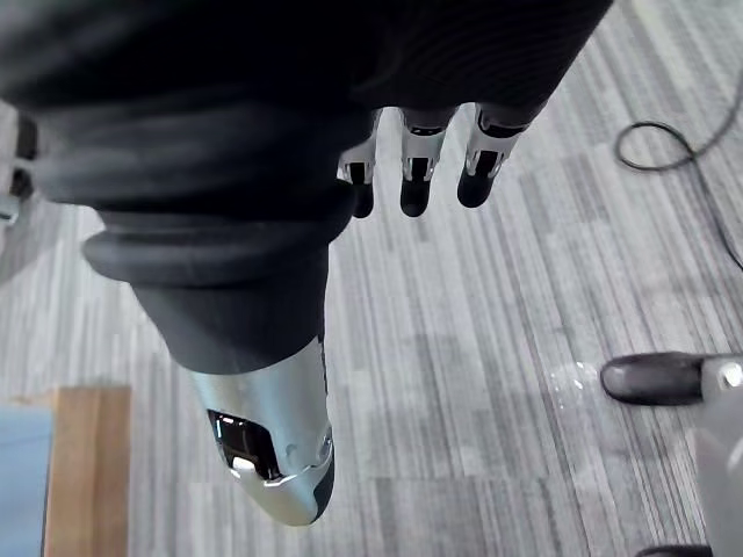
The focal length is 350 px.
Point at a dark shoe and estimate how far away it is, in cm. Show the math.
Location: (662, 377)
Edges: (652, 353), (652, 404)
Size in the image = 404 - 353 = 51 px
Physical size ≈ 6.9 cm
Distance from the camera = focal length · physical size / size in the image = 350 · 6.9 / 51 = 47.4 cm
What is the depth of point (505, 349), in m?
0.578
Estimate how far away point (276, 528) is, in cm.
71.9
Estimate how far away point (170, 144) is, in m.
0.041
